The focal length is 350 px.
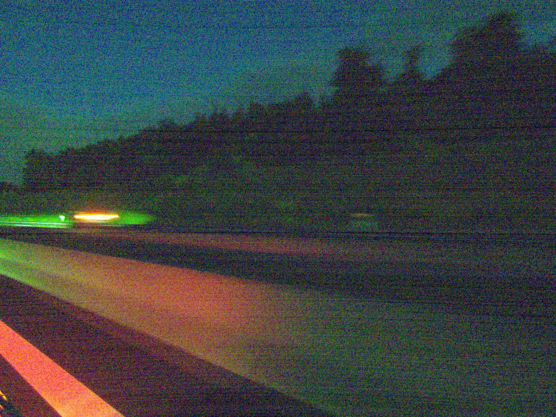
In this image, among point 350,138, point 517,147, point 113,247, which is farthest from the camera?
point 350,138

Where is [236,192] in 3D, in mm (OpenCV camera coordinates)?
(-4886, -1823, 39885)

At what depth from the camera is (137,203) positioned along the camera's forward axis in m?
51.6

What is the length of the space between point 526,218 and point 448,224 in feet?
12.3

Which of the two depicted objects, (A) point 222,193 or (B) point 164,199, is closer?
(A) point 222,193

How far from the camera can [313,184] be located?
112ft

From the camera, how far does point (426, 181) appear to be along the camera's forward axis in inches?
1076

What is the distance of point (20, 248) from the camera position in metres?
7.85

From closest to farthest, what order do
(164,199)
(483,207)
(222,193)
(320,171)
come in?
(483,207) < (320,171) < (222,193) < (164,199)

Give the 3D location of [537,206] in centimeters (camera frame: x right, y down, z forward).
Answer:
(1463, -13, 2055)

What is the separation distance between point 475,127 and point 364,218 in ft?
102

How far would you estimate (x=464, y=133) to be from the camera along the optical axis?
47970mm

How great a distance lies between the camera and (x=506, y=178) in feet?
78.7

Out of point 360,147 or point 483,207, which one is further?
point 360,147

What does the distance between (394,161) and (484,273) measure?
3047 centimetres

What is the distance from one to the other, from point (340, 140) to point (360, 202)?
115ft

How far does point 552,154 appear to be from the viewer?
23.9 meters

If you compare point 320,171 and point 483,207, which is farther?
point 320,171

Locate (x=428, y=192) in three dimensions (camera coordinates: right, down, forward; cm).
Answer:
(1082, -111, 2571)

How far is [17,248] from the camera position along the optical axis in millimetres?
8034

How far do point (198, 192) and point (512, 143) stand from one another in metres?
33.5

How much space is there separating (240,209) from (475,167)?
20.2 metres

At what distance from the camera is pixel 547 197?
831 inches
